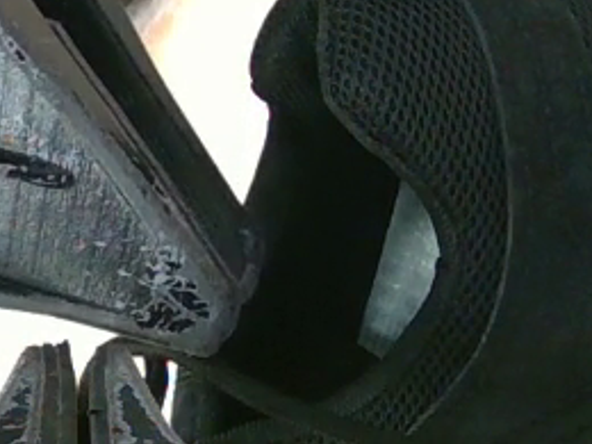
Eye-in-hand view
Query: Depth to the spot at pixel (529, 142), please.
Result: 15.9 centimeters
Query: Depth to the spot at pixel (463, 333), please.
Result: 16.5 centimeters
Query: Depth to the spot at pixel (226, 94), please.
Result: 36.4 centimeters
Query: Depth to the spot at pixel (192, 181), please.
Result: 17.5 centimeters
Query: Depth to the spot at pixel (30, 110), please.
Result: 14.4 centimeters
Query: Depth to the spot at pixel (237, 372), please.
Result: 20.1 centimeters
